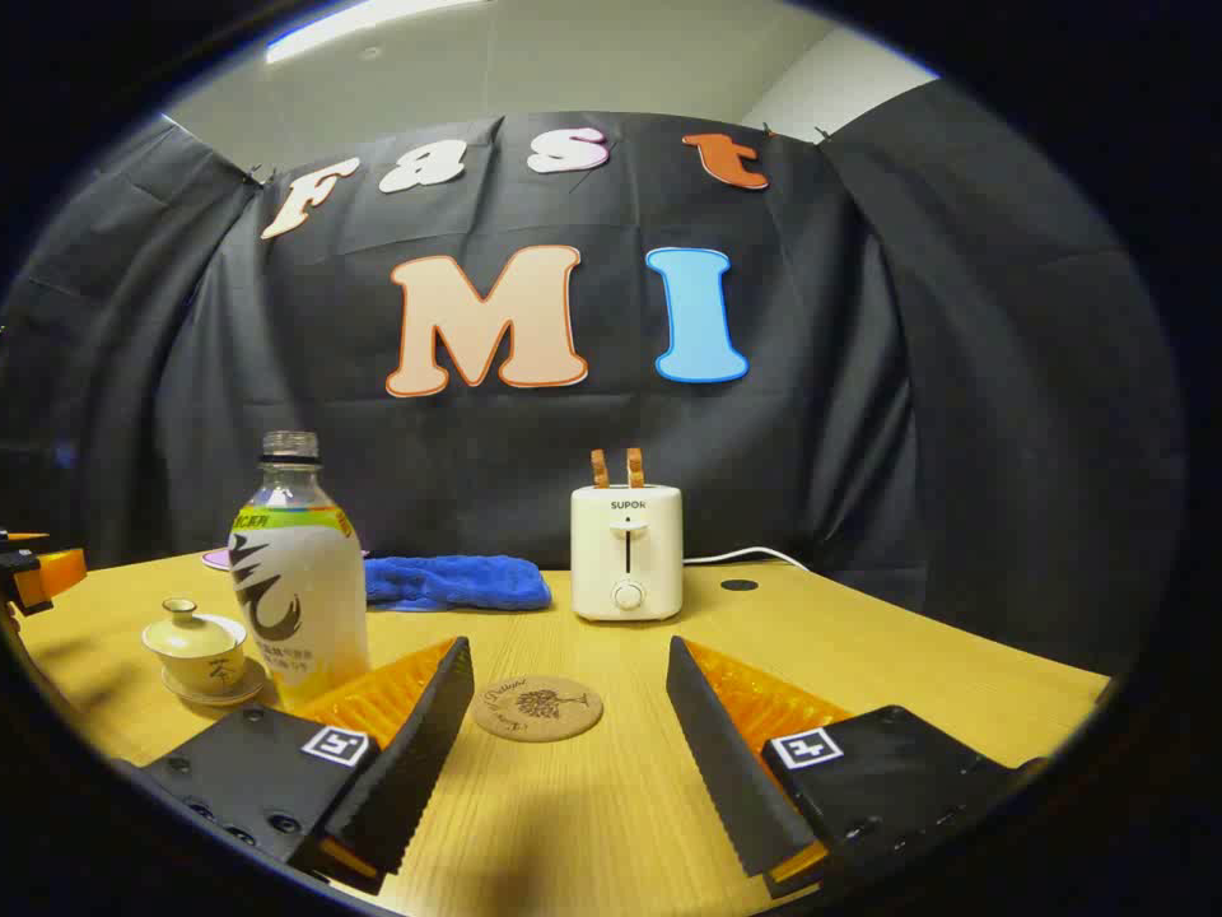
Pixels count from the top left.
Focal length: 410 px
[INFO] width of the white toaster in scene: 0.148 m
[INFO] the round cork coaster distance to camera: 0.292 m
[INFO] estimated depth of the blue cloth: 0.569 m
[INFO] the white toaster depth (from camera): 0.512 m
